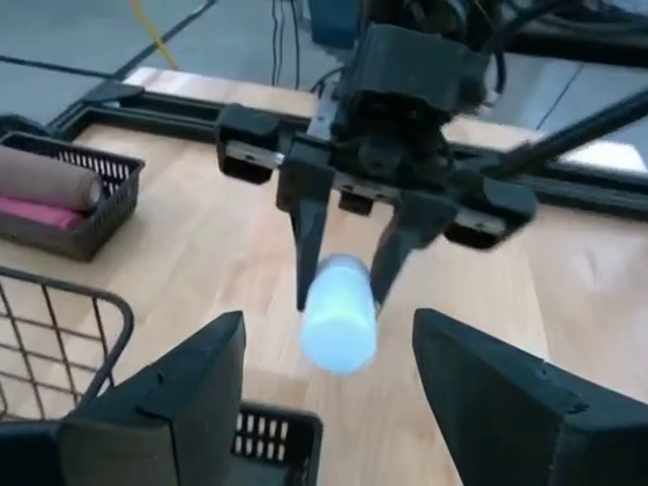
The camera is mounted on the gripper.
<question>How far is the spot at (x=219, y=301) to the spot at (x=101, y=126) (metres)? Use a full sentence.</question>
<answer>The segment joining the spot at (x=219, y=301) and the spot at (x=101, y=126) has a length of 0.330 metres.</answer>
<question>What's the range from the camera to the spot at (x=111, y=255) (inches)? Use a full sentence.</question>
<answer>From the lens, the spot at (x=111, y=255) is about 15.3 inches away.</answer>
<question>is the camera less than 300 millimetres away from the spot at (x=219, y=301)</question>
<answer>No</answer>
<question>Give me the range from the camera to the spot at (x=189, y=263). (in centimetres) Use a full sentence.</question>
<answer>In camera coordinates, the spot at (x=189, y=263) has a depth of 39.4 centimetres.</answer>
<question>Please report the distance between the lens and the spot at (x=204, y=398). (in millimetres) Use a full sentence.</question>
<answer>The range from the camera to the spot at (x=204, y=398) is 70 millimetres.</answer>
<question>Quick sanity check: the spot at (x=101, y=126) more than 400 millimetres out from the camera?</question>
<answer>Yes</answer>
